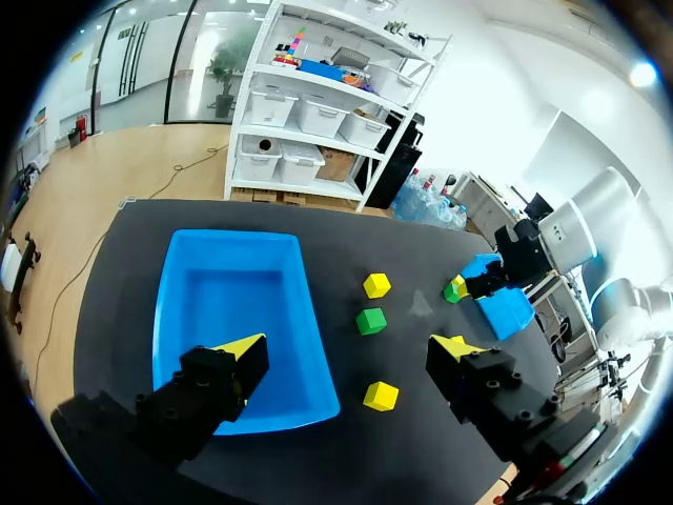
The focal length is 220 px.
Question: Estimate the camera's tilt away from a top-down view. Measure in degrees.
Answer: roughly 48 degrees

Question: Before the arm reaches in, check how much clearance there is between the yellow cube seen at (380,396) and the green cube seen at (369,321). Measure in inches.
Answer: roughly 3.0 inches

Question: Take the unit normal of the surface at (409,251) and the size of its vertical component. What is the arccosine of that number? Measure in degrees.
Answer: roughly 0 degrees

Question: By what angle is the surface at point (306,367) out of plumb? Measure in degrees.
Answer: roughly 6 degrees

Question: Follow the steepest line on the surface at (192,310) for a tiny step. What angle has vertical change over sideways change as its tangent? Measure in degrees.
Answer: roughly 2 degrees

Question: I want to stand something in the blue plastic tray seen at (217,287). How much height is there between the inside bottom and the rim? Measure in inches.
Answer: roughly 2.6 inches

